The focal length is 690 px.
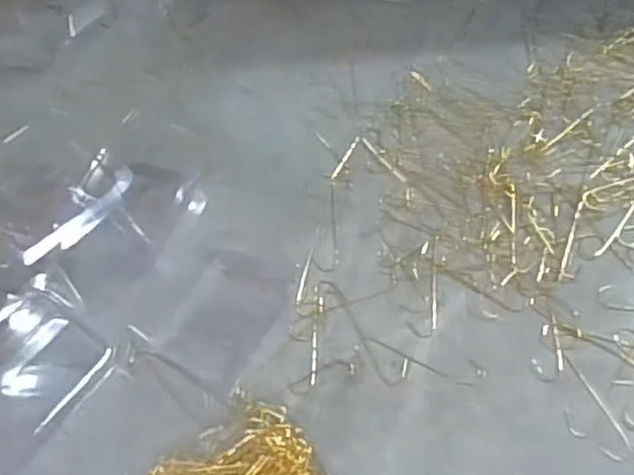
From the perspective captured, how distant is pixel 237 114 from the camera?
44.3cm

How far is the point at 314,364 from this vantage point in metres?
0.35

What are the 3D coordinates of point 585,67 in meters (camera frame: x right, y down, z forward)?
(0.175, -0.111, 0.433)

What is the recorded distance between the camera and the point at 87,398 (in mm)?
365

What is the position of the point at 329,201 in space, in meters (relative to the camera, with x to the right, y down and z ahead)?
(0.008, -0.022, 0.404)

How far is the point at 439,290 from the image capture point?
14.37 inches

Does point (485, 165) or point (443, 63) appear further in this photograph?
point (443, 63)

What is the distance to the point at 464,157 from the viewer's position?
1.335 ft

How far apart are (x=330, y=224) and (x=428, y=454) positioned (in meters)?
0.14

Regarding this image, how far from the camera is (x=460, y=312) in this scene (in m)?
0.36

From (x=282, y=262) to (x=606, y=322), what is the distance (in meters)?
0.17

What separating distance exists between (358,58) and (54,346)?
26.0 centimetres

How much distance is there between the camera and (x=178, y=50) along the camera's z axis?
19.22 inches

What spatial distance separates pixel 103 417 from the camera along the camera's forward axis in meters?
0.36

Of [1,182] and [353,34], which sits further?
[353,34]

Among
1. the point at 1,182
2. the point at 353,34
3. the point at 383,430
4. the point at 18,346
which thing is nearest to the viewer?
the point at 383,430

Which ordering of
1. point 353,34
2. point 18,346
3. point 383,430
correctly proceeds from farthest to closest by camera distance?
point 353,34 > point 18,346 > point 383,430

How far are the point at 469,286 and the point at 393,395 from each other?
0.07 metres

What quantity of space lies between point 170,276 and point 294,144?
4.32 inches

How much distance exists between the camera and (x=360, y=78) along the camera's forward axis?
17.96 inches

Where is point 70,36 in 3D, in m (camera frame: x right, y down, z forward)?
(-0.181, -0.149, 0.513)

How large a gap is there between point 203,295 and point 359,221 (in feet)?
0.31

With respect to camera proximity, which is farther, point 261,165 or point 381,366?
point 261,165
